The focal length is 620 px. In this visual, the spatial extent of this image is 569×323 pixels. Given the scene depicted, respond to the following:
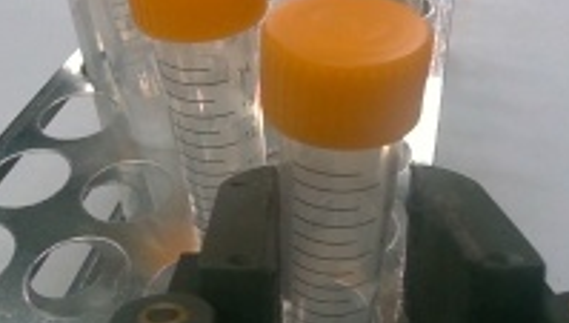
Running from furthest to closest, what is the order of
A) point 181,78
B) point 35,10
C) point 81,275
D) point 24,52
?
point 35,10
point 24,52
point 81,275
point 181,78

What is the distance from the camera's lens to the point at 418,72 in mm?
62

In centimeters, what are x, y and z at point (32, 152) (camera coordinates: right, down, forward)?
(-5.8, -0.2, 14.5)

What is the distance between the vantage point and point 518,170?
24.9 cm

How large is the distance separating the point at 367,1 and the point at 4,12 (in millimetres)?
327

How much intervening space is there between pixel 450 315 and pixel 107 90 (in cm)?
11.2

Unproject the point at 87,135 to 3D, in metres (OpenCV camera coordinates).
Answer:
(-0.046, -0.006, 0.148)

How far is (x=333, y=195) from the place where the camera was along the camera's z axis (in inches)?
2.88

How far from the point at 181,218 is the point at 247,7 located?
50mm

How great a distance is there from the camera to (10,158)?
142 mm

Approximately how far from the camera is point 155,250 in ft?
0.40

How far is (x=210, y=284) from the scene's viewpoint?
2.87 inches

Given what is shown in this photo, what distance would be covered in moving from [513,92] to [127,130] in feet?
0.67

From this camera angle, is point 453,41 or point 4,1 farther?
point 4,1

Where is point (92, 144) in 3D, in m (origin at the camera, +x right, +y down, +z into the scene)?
(-0.044, -0.004, 0.145)

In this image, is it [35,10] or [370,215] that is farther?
[35,10]

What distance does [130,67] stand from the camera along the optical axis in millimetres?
131

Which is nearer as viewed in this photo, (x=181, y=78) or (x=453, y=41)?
(x=181, y=78)

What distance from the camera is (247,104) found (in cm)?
9.5

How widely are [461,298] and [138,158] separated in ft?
0.28

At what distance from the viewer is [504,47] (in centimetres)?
31.9

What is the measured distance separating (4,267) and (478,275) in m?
0.10

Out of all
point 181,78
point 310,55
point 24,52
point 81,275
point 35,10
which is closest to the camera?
point 310,55
